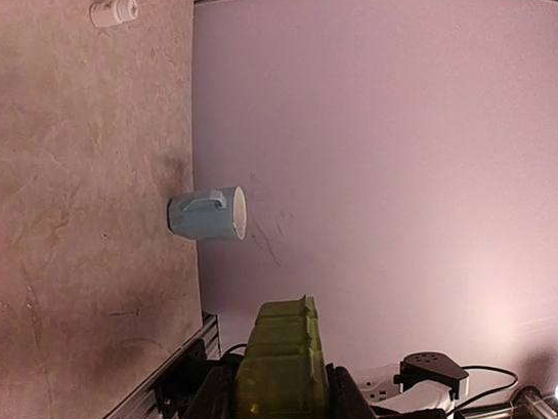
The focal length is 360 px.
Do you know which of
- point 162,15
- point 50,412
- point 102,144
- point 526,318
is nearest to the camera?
point 50,412

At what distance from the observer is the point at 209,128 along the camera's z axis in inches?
29.69

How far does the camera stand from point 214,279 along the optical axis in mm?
759

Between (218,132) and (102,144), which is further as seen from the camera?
(218,132)

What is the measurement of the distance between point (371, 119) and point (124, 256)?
0.54 metres

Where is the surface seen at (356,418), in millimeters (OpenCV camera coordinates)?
(17, 45, 68)

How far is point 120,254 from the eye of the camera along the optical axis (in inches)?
15.88

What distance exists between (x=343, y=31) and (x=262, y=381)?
2.551 feet

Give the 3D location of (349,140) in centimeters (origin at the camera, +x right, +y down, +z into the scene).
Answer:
(14.4, -13.9, 71.9)

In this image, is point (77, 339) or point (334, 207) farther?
point (334, 207)

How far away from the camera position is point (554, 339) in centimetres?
66.0

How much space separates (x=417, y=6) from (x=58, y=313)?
0.86 m

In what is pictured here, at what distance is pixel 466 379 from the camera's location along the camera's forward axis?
0.36 m

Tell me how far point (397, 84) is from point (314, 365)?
72.5cm

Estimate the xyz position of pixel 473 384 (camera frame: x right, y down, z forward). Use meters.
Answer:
(0.453, 0.408, 0.692)

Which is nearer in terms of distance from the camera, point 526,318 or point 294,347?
point 294,347

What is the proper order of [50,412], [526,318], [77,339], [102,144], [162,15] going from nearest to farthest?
[50,412] → [77,339] → [102,144] → [162,15] → [526,318]

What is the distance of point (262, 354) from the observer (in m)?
0.10

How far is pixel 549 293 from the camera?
664 millimetres

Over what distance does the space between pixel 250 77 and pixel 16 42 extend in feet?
1.83

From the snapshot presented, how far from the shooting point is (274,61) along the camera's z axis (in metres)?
0.73

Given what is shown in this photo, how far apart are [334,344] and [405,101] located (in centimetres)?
53.3

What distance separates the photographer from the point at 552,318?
2.172 feet
